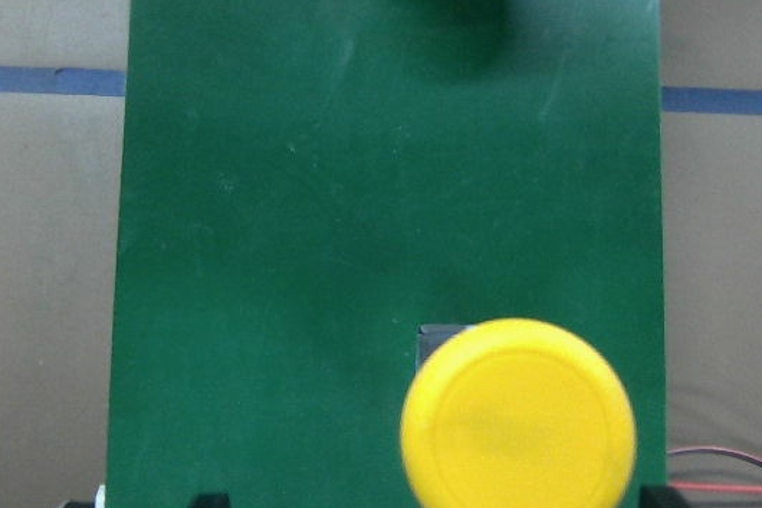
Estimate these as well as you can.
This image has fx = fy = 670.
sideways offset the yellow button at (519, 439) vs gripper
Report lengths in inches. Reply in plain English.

The TCP must translate sideways to align with the yellow button at (519, 439), by 0.6 inches to the right.

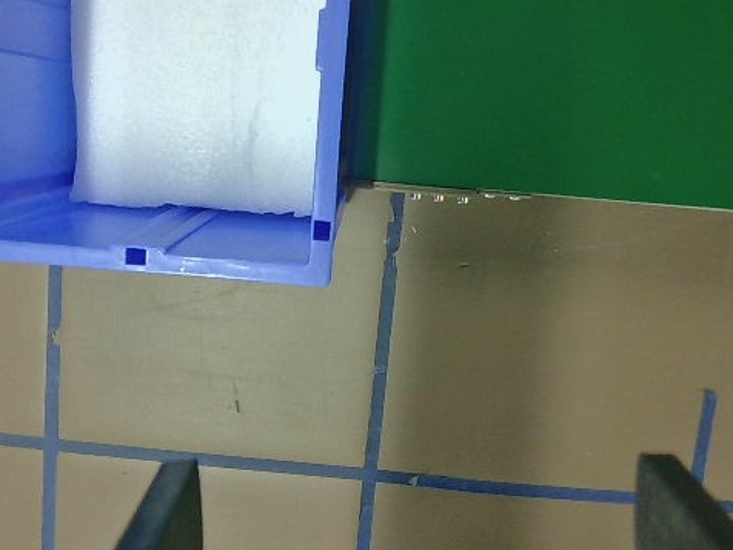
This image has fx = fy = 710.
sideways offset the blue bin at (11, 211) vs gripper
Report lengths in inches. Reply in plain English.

The TCP must translate sideways to align with the blue bin at (11, 211), by 8.3 inches to the left.

